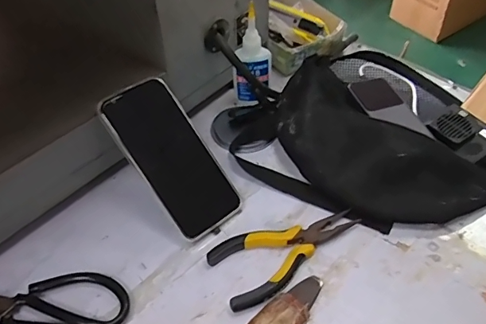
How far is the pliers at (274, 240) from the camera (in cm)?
43.8
